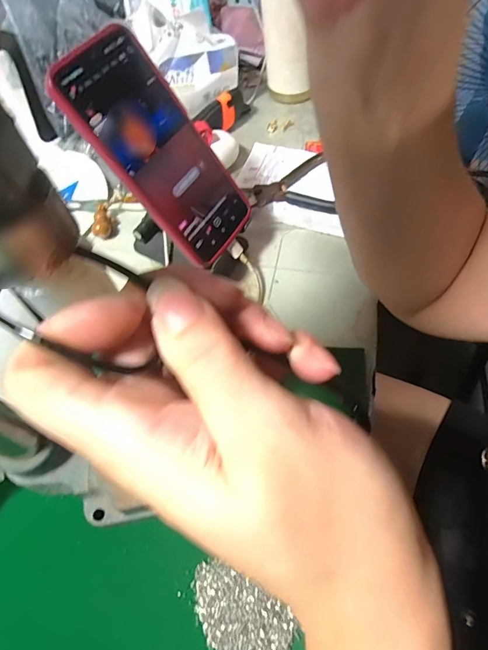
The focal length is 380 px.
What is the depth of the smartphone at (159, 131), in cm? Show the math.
Opposite edges: (75, 47), (229, 247)
Real size across the line of sight ≈ 19.7 cm
Apparent size = √((229 - 75)² + (247 - 47)²) = 252 px
Depth = focal length · real size / apparent size = 380 · 19.7 / 252 = 29.7 cm
